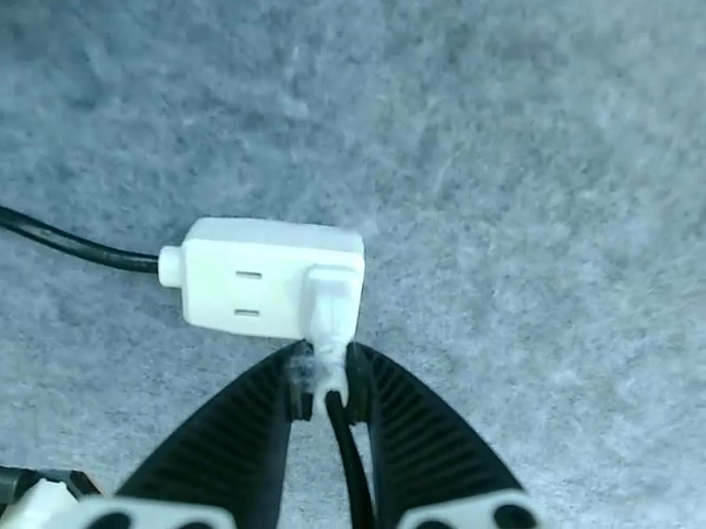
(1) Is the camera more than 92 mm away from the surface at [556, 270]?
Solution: Yep
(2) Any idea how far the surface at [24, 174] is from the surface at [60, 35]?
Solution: 40 mm
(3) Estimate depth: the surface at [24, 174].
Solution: 134 mm
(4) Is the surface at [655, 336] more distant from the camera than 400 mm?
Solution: Nope
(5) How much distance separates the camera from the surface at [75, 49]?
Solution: 117 mm
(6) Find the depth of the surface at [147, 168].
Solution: 133 mm
